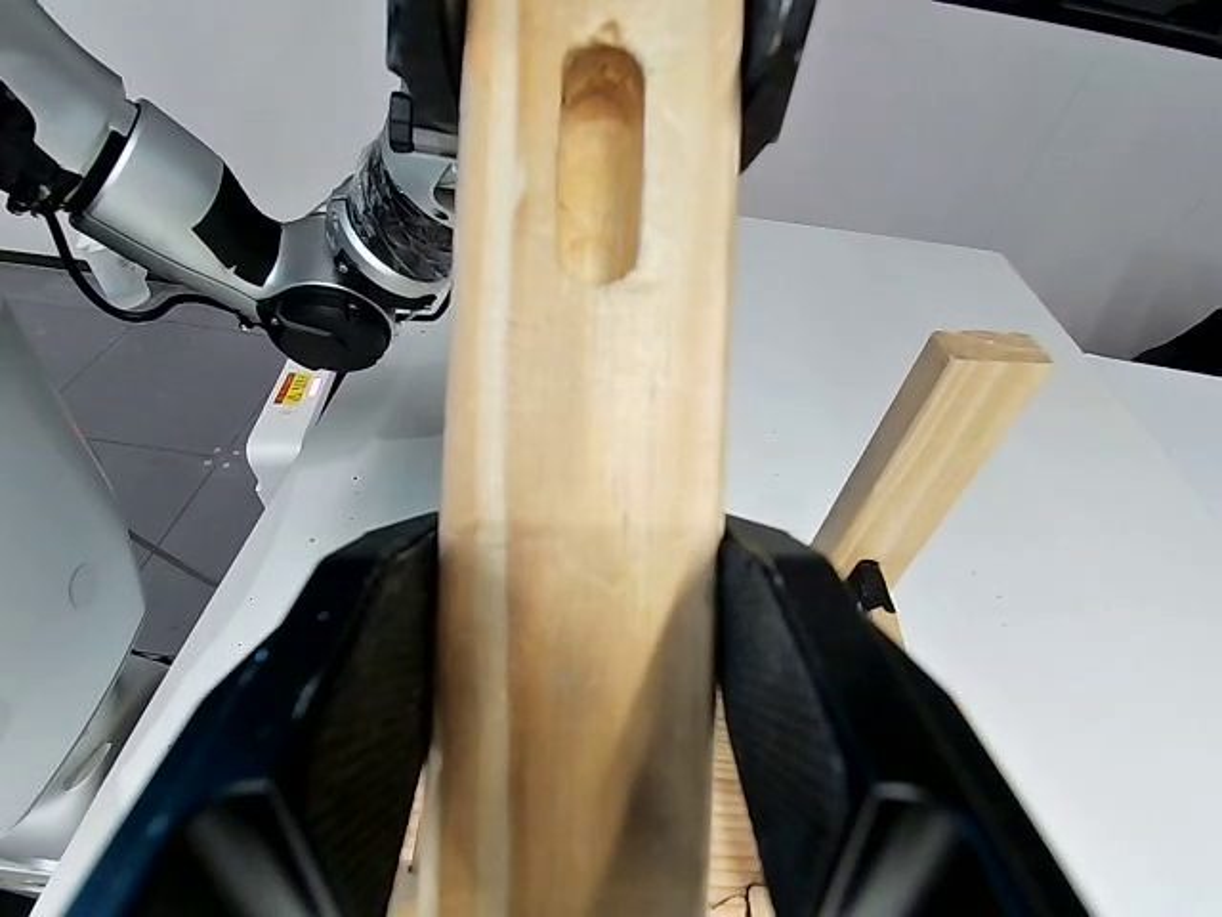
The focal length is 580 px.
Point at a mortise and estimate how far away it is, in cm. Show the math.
Location: (602, 104)
Edges: (596, 285), (602, 45)
Apparent span = √((602 - 596)² + (285 - 45)²) = 240 px
True span ≈ 3.3 cm
Distance from the camera = focal length × true span / apparent span = 580 × 3.3 / 240 = 8.0 cm
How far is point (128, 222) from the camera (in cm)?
29.1
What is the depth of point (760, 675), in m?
0.07
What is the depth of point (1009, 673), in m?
0.38
